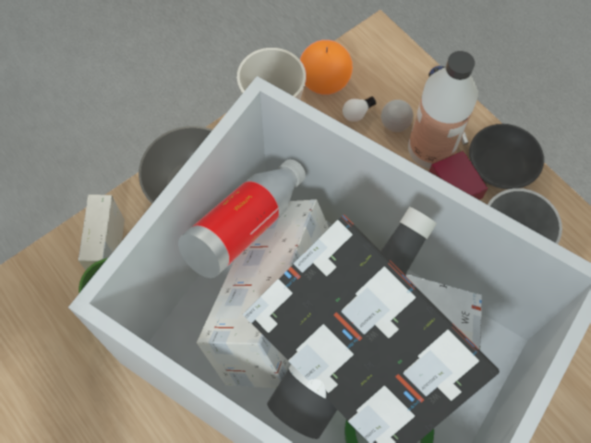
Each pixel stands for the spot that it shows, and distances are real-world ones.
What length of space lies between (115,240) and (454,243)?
405mm

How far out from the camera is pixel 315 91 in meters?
0.998

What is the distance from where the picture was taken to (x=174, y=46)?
1.832 metres

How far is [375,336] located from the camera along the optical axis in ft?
2.164

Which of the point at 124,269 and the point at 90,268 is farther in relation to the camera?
the point at 90,268

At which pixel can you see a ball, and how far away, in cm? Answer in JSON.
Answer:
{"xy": [397, 115], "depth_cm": 96.3}

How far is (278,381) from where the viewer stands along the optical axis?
728mm

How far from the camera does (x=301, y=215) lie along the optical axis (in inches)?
31.76

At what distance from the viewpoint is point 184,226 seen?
0.780m

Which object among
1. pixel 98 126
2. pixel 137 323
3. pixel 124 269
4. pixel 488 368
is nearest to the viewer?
pixel 488 368

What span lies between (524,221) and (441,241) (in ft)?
0.492

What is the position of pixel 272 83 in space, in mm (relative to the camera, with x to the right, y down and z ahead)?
(-30, -185, 991)

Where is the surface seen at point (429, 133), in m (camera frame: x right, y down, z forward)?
(0.164, -0.108, 0.904)

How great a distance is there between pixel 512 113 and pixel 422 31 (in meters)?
0.311

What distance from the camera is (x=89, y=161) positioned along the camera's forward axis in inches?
66.95

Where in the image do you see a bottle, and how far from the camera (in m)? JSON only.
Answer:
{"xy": [443, 111], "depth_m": 0.854}

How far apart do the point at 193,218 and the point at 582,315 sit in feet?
1.302

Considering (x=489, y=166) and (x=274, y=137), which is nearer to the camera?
(x=274, y=137)

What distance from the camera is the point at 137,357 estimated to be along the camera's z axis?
2.218 feet
